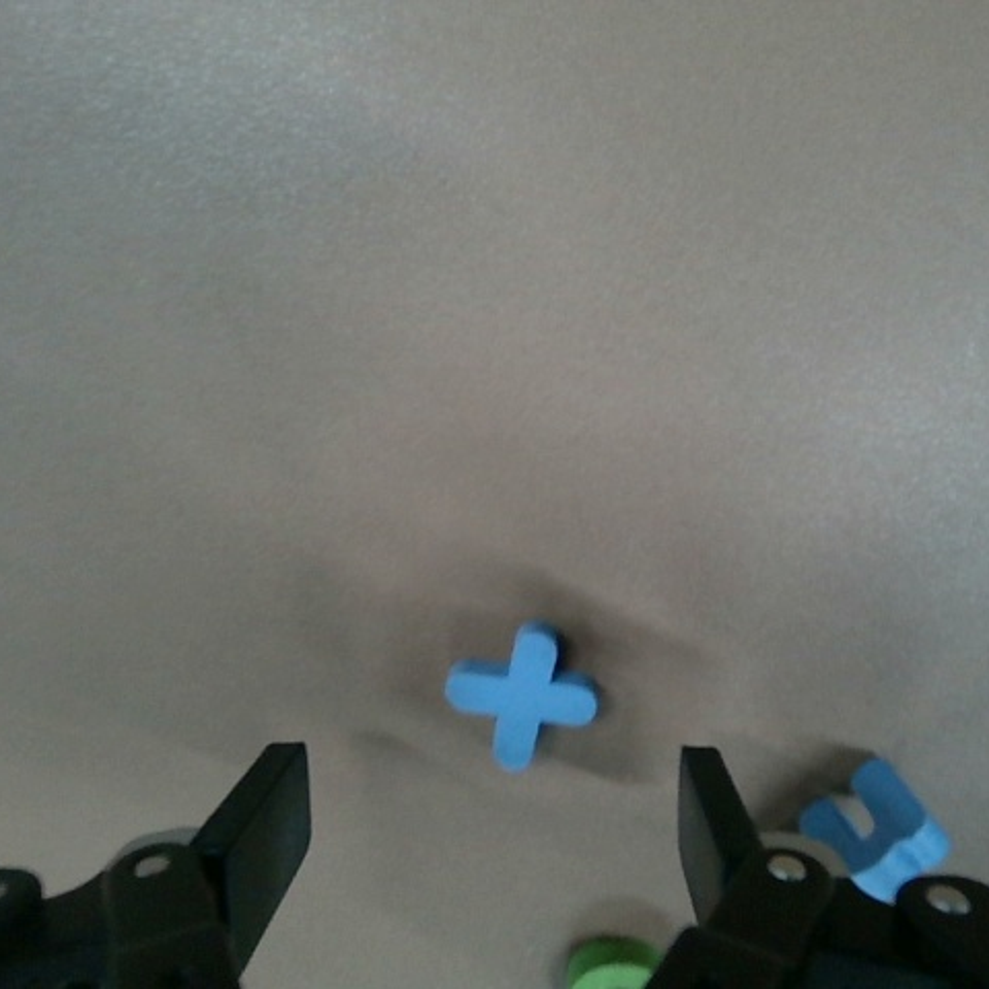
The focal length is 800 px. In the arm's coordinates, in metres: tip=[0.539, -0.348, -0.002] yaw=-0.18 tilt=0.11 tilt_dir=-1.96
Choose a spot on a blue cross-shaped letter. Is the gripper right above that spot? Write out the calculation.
Blue cross-shaped letter: pixel (520, 691)
Where the gripper would land: (494, 790)
Error right in the picture: about 0.007 m
Error up in the picture: about 0.028 m
Picture right, in the arm's axes = (cos(yaw), sin(yaw)) = (cos(-0.18), sin(-0.18)) = (0.984, -0.179)
Picture up, in the arm's axes = (-sin(yaw), cos(yaw)) = (0.179, 0.984)
Move = error right * picture right + error up * picture up = 0.007 * (0.984, -0.179) + 0.028 * (0.179, 0.984) = (0.012, 0.026) m
Goal = tip + move = (0.539, -0.348) + (0.012, 0.026) = (0.551, -0.322) m
Distance to move = sqrt(0.012^2 + 0.026^2) = 0.029 m
Lined up (within 0.02 m)? 0.029 >= 0.02, so no
